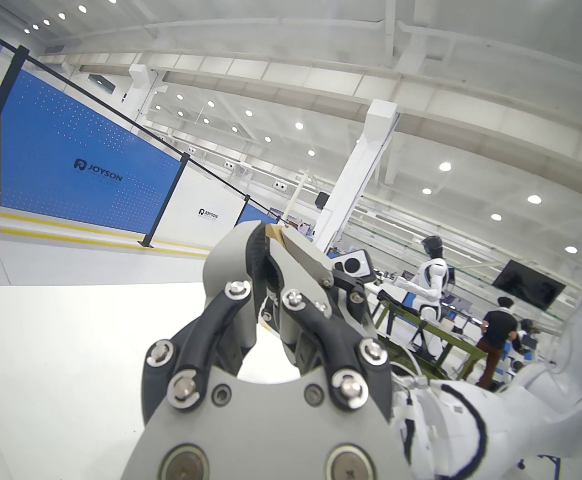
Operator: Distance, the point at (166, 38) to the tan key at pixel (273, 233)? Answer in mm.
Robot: 8562mm
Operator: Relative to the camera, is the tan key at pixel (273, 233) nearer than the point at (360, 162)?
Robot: yep
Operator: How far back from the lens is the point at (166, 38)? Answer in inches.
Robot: 224.6in
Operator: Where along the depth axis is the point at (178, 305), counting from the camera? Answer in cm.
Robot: 53.3cm
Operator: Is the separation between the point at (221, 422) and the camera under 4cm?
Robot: nope
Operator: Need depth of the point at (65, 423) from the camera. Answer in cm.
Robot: 20.3cm
